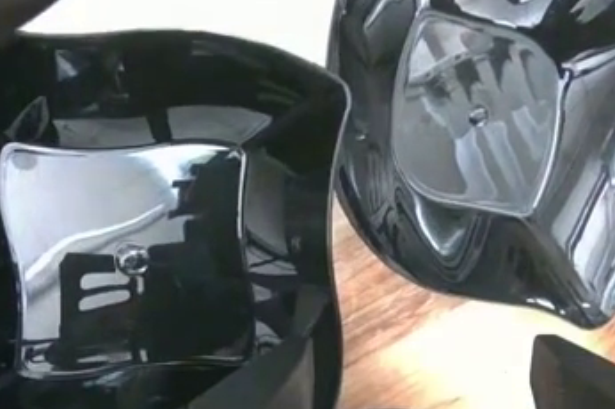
TCP correction for the rounder wavy plate at [514, 100] (m; use signs: + is left and up)	[-0.025, +0.045]
range to the rounder wavy plate at [514, 100] (m)	0.146
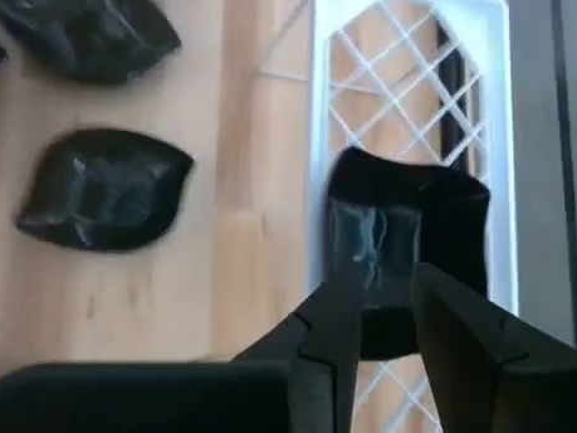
TCP correction for the white lattice tray at [480, 56] (m; positive means left and up)	[-0.072, +0.055]
range to the glossy black squarish plate at [405, 237] (m)	0.196
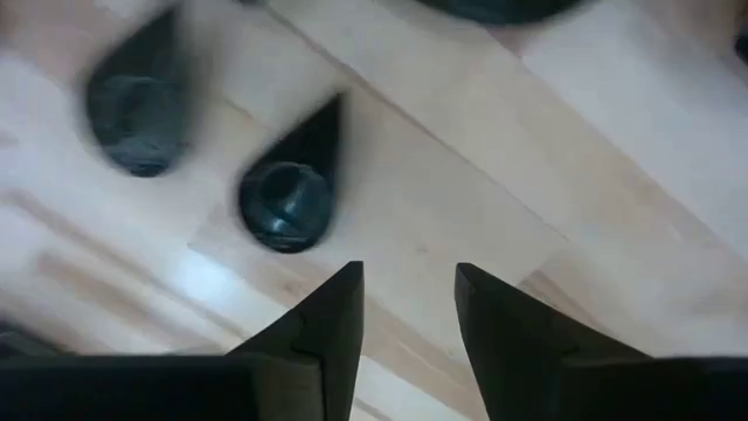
range to the teardrop dish at [290, 194] (m)	0.183
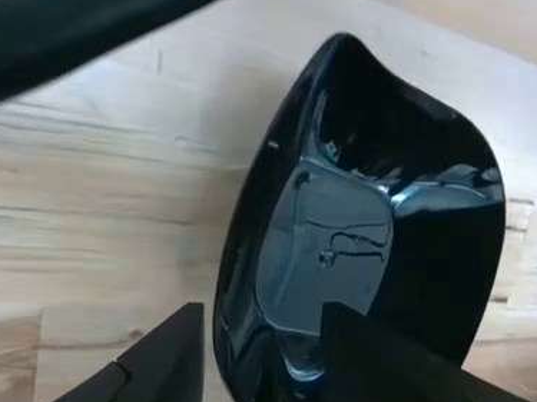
range to the black teardrop mini plate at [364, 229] (m)	0.119
